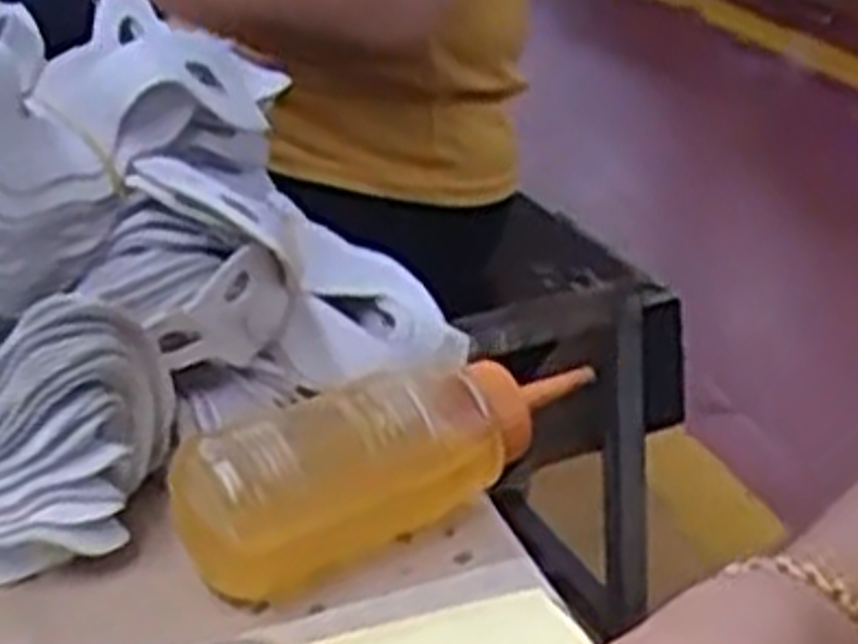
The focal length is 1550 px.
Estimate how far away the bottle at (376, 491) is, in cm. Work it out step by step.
Edges: (172, 526), (593, 380)
Actual size ≈ 14.1 cm
Size in pixels = √((593 - 172)² + (526 - 380)²) = 446 px
Distance = focal length × actual size / size in pixels = 1550 × 14.1 / 446 = 49.0 cm
